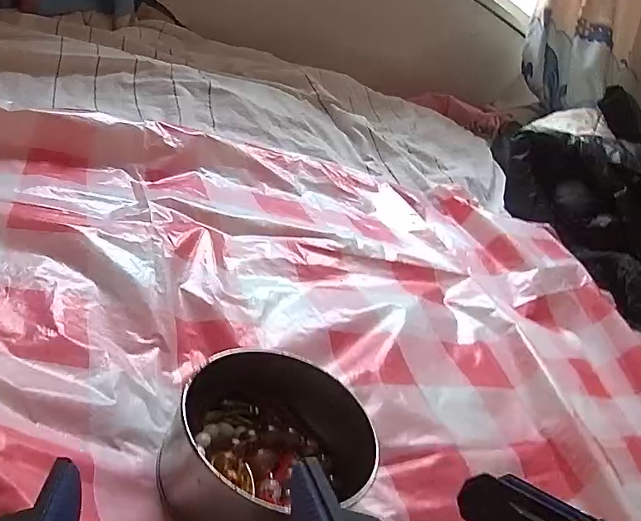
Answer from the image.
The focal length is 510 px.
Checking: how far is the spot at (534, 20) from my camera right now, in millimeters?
1196 millimeters.
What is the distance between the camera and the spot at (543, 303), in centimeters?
60.3 centimeters.
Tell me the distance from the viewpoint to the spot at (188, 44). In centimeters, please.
89.0 centimeters.
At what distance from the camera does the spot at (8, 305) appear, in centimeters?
23.9 centimeters.
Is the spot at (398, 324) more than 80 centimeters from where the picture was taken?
No.
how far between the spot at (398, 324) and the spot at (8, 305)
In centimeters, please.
28.9 centimeters.
